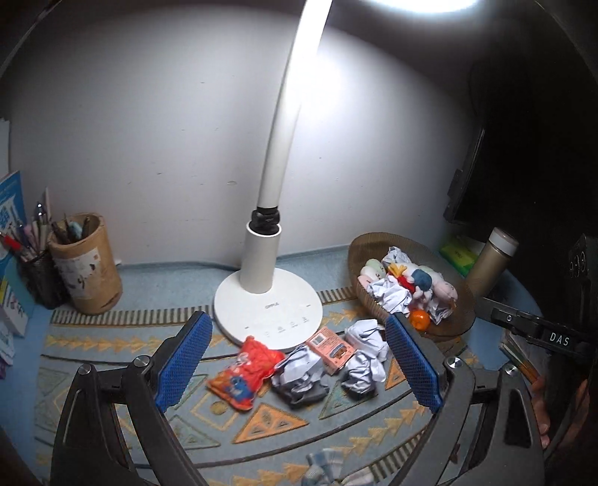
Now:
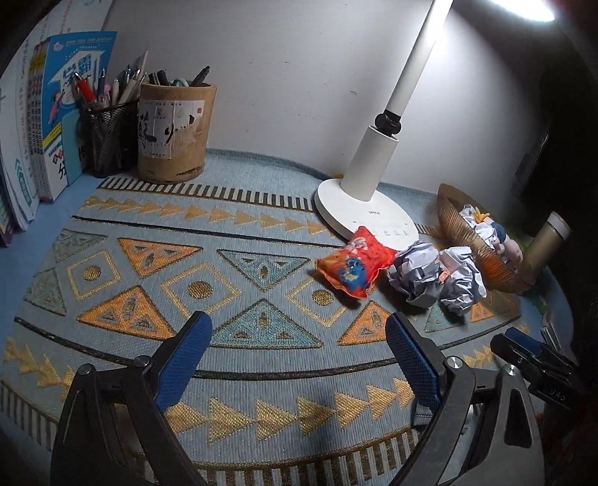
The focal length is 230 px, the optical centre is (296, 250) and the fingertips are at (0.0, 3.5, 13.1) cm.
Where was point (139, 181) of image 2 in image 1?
[77, 313]
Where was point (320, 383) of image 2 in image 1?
[222, 469]
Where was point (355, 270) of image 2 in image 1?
[239, 386]
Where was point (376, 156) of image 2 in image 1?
[260, 253]
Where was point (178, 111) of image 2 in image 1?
[79, 265]
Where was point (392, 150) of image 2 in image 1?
[274, 244]
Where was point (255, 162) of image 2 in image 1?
[165, 269]
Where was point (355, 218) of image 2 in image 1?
[249, 322]
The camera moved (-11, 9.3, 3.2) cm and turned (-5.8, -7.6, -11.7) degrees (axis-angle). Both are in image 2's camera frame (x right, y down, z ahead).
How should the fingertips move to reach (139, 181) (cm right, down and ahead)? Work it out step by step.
In image 1: (77, 313)
Lens distortion: too large to triangulate
Estimated depth ≈ 23.2 cm
Right of the camera ≈ -19.8 cm
Down from the camera ≈ -8.7 cm
Offset = (right, down, depth) - fingertips = (-19.8, -8.7, 23.2) - (0.0, 3.5, 13.1) = (-19.8, -12.2, 10.1) cm
Would the fingertips close on that exact spot? no
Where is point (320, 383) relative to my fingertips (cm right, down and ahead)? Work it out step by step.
In image 1: (222, 469)
Lens distortion: too large to triangulate
Estimated depth ≈ 13.7 cm
Right of the camera ≈ 1.7 cm
Down from the camera ≈ 9.0 cm
Offset = (right, down, depth) - fingertips = (1.7, 9.0, 13.7) - (0.0, 3.5, 13.1) = (1.7, 5.5, 0.6) cm
Would the fingertips close on that exact spot? no
